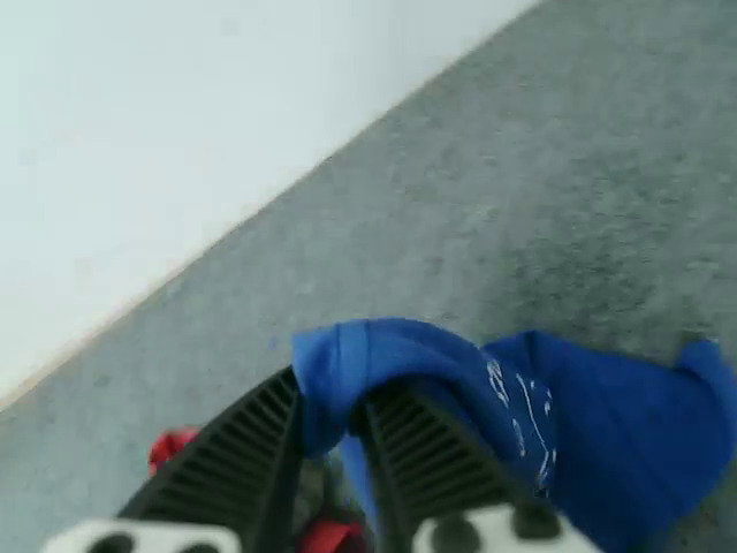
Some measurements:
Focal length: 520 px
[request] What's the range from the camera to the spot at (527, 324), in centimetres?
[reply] Roughly 36.9 centimetres from the viewpoint.
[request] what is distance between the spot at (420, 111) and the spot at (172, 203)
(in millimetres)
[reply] Somewhere around 250 millimetres.
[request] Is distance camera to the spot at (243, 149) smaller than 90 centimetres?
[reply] Yes.
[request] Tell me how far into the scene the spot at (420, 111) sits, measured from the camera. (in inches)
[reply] 19.5 inches from the camera.
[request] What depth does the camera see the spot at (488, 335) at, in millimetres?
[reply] The camera is 377 millimetres from the spot at (488, 335).
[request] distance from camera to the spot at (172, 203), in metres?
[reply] About 0.488 metres from the camera.
